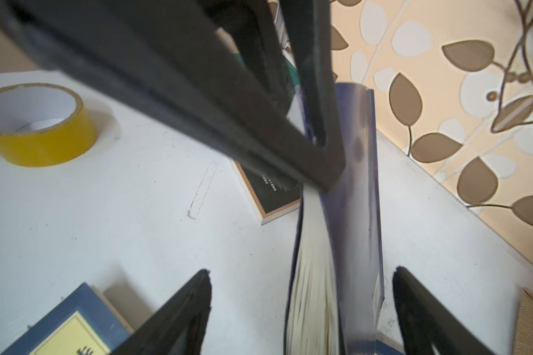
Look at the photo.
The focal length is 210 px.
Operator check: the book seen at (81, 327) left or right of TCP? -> left
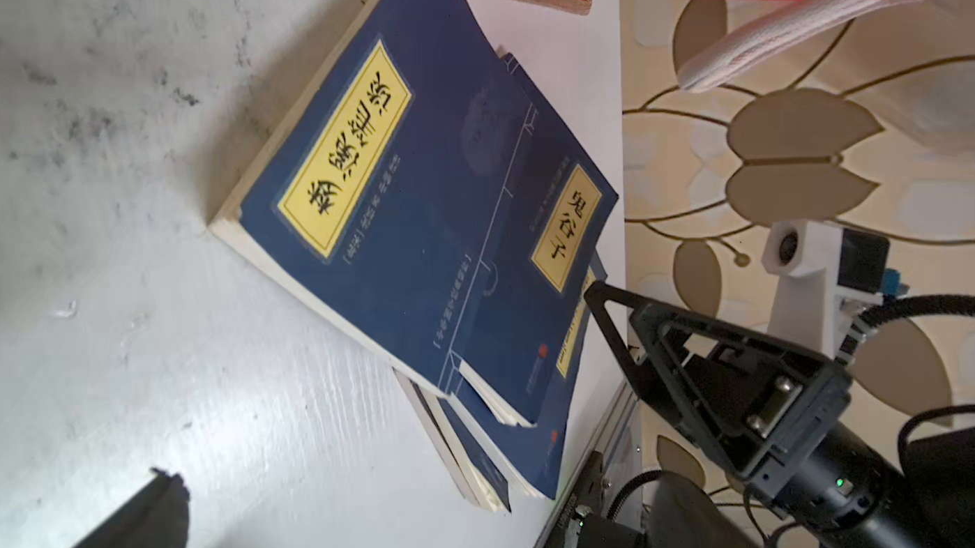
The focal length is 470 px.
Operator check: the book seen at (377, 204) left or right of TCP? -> left
